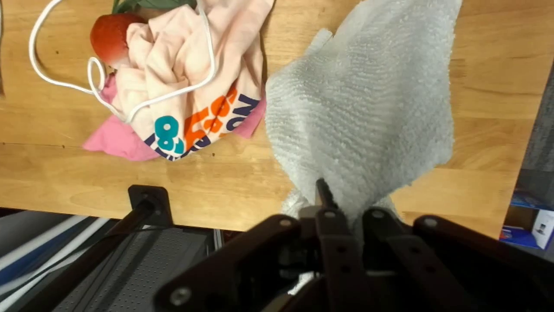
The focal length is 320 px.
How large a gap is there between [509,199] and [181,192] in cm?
52.3

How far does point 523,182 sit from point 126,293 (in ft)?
5.962

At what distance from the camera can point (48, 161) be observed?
607mm

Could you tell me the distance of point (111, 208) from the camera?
0.622 meters

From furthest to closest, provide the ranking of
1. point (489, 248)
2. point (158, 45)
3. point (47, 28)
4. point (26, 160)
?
point (26, 160) → point (47, 28) → point (158, 45) → point (489, 248)

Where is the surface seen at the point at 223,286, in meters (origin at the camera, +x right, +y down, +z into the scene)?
(-0.015, 0.036, 0.089)

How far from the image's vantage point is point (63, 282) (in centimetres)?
40.2

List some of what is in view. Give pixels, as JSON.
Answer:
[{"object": "thin white rope", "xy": [177, 92]}, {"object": "towel", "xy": [368, 99]}]

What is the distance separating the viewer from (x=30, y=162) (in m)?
0.617

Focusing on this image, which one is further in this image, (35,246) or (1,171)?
(35,246)

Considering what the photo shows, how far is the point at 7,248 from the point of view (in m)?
1.099

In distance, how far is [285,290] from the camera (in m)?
0.121

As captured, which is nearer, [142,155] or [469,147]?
[469,147]

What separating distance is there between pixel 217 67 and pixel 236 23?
0.061 metres

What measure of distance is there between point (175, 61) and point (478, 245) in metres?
0.405

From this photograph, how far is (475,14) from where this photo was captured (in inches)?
15.06

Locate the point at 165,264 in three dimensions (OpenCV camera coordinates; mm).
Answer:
(-486, 461, 1368)

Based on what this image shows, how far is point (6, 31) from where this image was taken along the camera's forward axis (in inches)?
20.31
